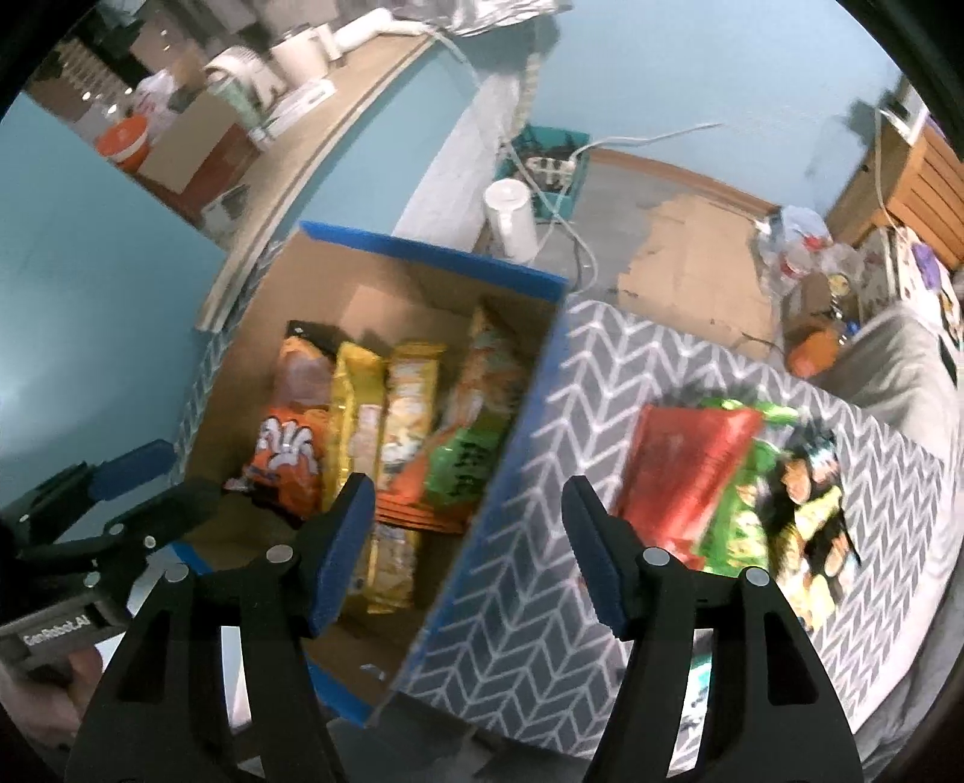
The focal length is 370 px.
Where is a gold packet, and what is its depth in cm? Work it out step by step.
Location: (413, 365)
Opposite edges: (386, 412), (432, 420)
Span in the image = √((432 − 386)² + (420 − 412)²) = 47 px
True span ≈ 3.8 cm
Distance from the camera = focal length × true span / span in the image = 370 × 3.8 / 47 = 29.9 cm
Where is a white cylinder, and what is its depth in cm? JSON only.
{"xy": [507, 199], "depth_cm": 89.1}
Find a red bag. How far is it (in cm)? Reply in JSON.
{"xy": [684, 452], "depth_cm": 21.4}
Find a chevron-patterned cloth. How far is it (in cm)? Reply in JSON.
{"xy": [513, 653], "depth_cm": 24.6}
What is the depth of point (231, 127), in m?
0.373
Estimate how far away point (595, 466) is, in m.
0.271
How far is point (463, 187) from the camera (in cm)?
93.0
